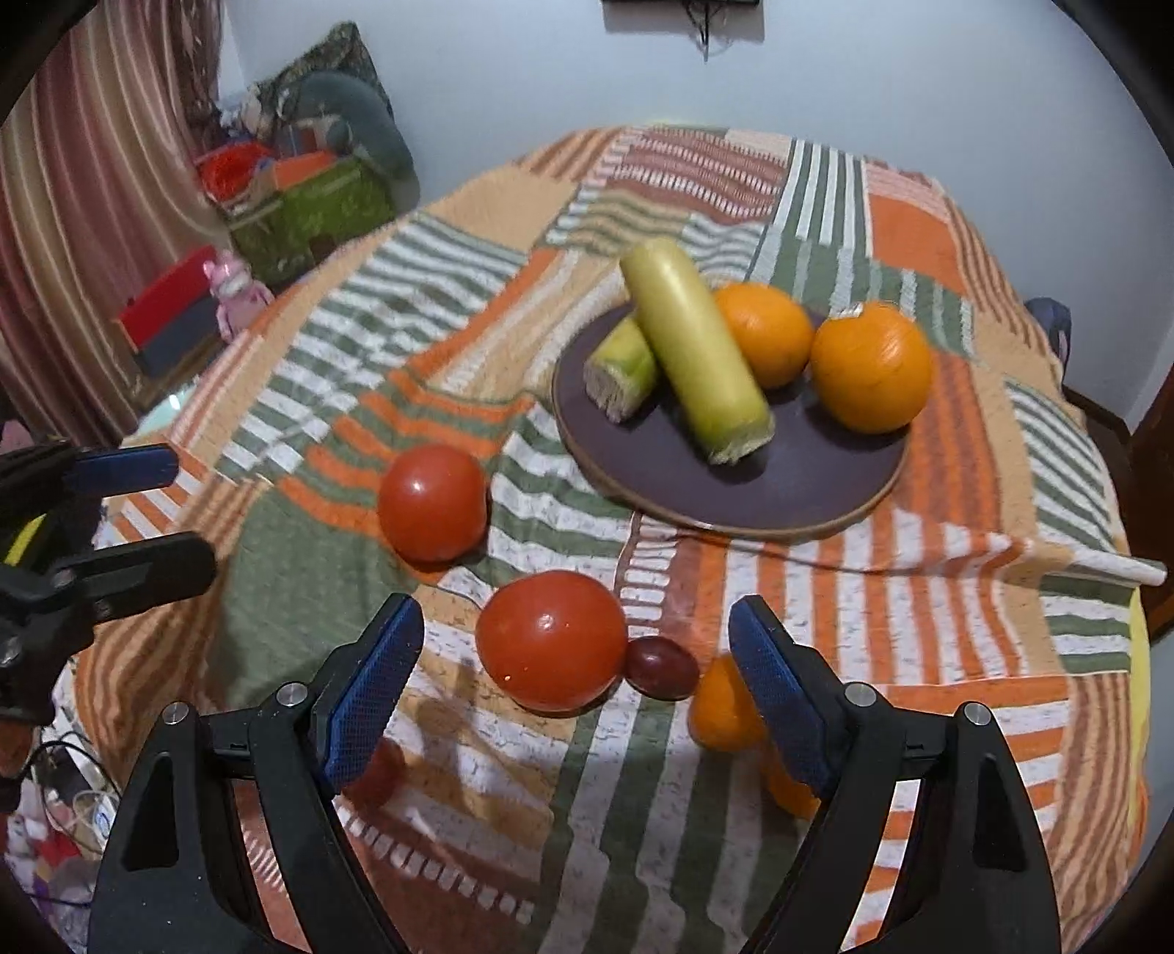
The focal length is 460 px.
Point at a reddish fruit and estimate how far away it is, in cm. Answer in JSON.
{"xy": [434, 511], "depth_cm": 16.7}
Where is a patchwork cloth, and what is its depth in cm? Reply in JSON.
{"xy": [495, 303], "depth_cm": 33.5}
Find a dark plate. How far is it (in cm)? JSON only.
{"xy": [817, 478], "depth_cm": 18.7}
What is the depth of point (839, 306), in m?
0.29
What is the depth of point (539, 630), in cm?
12.4
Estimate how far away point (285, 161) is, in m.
0.87
